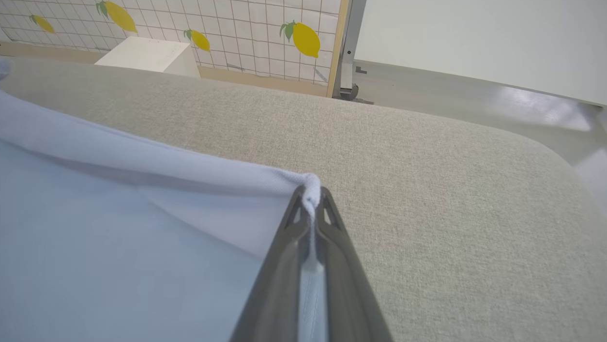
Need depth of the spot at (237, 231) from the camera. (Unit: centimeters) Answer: 15.9 cm
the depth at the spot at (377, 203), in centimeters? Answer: 19.8 cm
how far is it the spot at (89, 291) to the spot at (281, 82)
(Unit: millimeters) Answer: 760 mm
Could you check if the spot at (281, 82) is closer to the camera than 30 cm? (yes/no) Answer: No
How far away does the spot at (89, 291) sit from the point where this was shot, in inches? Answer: 5.6 in
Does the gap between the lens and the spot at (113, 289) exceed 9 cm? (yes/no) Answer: Yes
